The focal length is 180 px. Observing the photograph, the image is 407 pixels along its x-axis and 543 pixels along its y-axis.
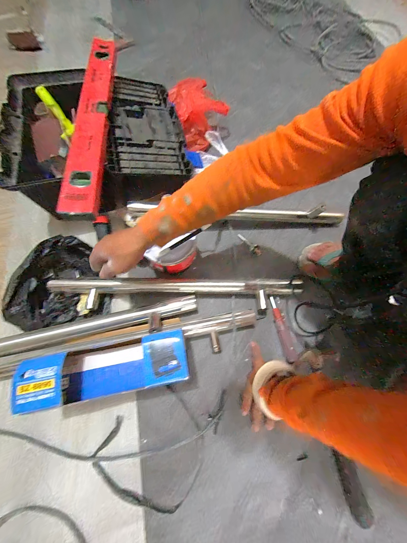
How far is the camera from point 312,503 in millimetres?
352

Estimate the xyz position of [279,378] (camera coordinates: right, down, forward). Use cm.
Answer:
(13.1, 18.4, 31.8)

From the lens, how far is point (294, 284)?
0.456 metres

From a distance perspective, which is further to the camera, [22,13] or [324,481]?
[22,13]

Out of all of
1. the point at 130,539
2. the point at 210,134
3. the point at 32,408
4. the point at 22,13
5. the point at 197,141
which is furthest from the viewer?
the point at 22,13

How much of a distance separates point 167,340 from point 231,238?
33.2cm

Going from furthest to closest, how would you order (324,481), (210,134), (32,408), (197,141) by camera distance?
(197,141) > (210,134) > (324,481) > (32,408)

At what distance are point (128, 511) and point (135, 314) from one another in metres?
0.347

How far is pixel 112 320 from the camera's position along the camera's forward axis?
1.366ft

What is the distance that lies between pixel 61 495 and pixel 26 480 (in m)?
0.070

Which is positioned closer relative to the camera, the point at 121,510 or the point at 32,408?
the point at 32,408

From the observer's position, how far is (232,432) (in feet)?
1.264

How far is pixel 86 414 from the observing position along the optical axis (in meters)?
0.382

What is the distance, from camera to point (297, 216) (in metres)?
0.524

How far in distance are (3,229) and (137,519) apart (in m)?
0.731

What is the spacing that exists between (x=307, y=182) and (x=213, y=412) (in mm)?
459

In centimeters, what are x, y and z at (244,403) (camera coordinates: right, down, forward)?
(8.8, 28.1, 39.4)

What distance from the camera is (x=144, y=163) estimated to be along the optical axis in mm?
450

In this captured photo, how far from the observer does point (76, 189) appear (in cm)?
34.9

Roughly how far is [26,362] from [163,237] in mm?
313

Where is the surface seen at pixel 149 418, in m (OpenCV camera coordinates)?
(-0.114, 0.306, 0.386)

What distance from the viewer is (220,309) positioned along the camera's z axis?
1.524 feet

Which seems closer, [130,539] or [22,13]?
[130,539]
